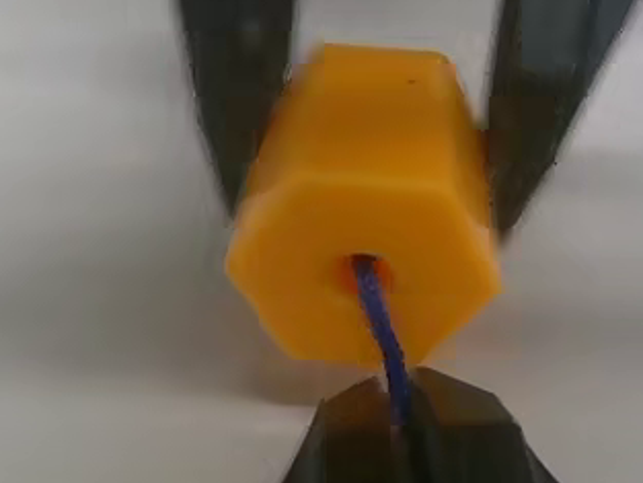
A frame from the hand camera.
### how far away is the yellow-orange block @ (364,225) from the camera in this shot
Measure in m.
0.090 m

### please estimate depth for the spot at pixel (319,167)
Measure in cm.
9.0 cm

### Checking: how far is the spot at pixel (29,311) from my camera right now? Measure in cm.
12.2 cm

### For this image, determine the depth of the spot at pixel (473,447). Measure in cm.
7.5 cm

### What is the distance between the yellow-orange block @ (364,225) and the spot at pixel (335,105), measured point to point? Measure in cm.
1.9 cm

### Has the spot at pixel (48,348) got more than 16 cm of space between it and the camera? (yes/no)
no

